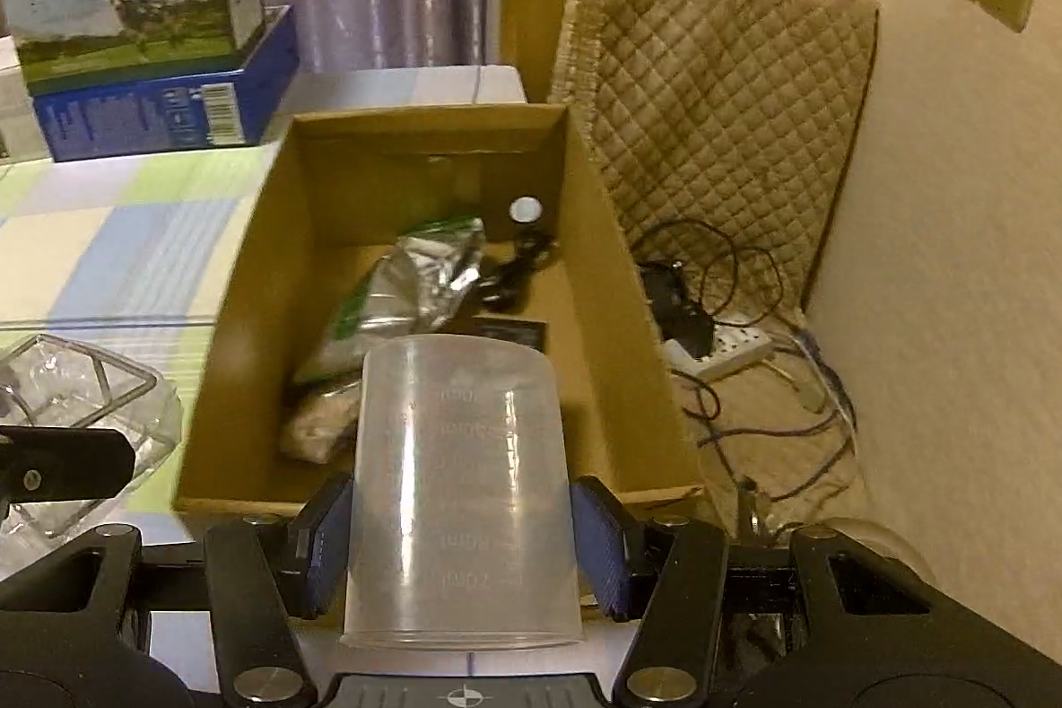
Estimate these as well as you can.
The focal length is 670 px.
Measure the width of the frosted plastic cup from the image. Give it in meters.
0.043 m
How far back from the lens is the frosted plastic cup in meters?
0.122 m
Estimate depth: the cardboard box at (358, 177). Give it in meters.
0.509 m
